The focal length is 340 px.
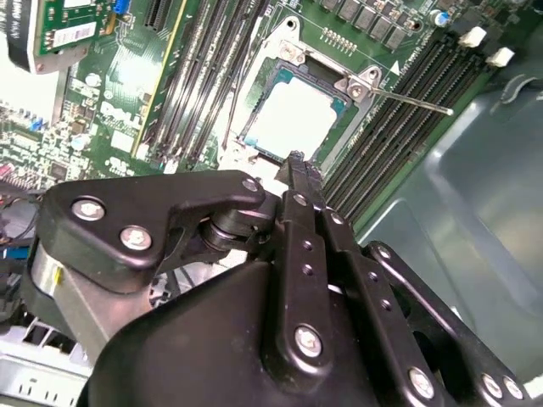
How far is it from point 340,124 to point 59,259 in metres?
0.182

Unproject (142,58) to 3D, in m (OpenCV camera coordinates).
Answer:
(-0.075, -0.084, 0.197)

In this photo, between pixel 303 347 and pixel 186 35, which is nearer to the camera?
pixel 303 347

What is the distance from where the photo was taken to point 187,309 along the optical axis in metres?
0.065

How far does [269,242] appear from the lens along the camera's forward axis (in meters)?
0.103

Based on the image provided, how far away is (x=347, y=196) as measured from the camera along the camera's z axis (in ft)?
0.799

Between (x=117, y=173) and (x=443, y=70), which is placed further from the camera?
(x=117, y=173)

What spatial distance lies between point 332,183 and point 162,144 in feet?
0.386

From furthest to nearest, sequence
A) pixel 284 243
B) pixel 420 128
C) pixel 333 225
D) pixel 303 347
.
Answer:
1. pixel 420 128
2. pixel 333 225
3. pixel 284 243
4. pixel 303 347

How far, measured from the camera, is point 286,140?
8.45 inches

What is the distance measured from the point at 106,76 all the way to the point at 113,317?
7.25 inches

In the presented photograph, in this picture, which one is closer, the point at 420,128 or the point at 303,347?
the point at 303,347

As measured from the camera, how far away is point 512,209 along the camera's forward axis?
6.05 inches

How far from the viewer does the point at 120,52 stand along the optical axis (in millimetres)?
196

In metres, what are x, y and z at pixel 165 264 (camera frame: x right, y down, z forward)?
(-0.030, 0.018, 0.095)

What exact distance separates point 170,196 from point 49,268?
31 millimetres

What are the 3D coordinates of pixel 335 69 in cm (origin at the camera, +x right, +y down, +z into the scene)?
(3.8, -7.6, 19.4)

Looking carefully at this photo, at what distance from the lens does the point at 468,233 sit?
0.170 meters

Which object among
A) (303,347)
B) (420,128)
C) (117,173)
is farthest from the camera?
(117,173)

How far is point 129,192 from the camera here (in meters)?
0.081

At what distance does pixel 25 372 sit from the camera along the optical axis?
0.241 meters

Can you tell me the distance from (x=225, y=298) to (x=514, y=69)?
20.7 centimetres

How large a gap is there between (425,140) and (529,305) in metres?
0.121
